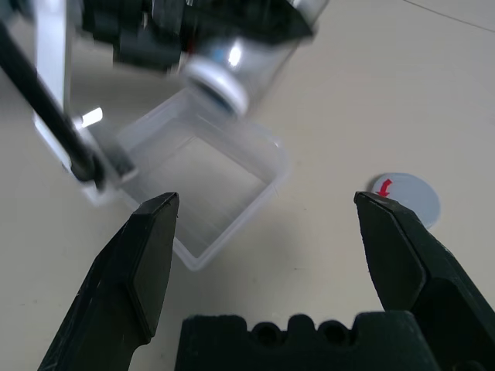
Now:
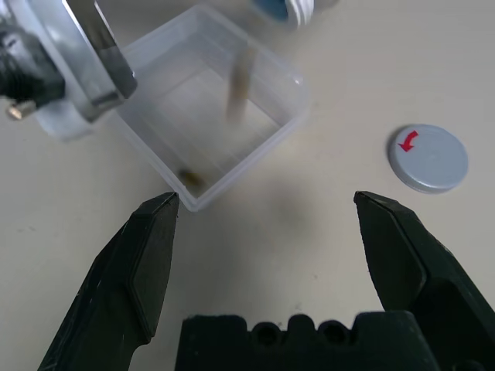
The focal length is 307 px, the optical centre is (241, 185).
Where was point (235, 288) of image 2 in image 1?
hidden
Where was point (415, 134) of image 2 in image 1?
[389, 181]
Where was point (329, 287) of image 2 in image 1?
hidden
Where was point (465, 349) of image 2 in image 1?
on the gripper
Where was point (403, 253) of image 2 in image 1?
on the gripper
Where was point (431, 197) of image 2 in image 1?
hidden
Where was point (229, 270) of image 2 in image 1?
hidden
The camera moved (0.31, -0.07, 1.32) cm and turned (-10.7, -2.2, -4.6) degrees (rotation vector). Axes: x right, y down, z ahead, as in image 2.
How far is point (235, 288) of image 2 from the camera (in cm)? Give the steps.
Match in image 1: hidden, so can't triangulate
Depth ≈ 15.7 cm
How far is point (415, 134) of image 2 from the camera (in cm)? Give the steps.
Match in image 1: (389, 181)
Lens distortion: small
Corrected for the turn = (389, 181) rotated by (10.7, 2.2, 4.6) degrees = (409, 135)
Parallax in x = 409 − 415 = -6 px, too small to triangulate
Depth ≈ 17.8 cm
